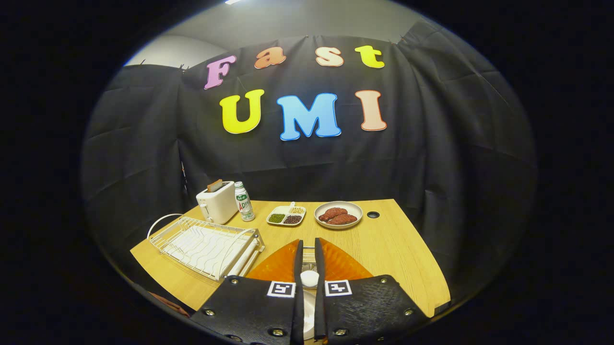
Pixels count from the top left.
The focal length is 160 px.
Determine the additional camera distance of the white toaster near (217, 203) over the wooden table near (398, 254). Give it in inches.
Approximately 7 inches.
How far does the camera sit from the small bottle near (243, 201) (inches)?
Roughly 24 inches from the viewpoint.
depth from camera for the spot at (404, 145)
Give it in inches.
The camera is 33 inches from the spot at (404, 145).
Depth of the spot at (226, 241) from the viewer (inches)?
19 inches, roughly.
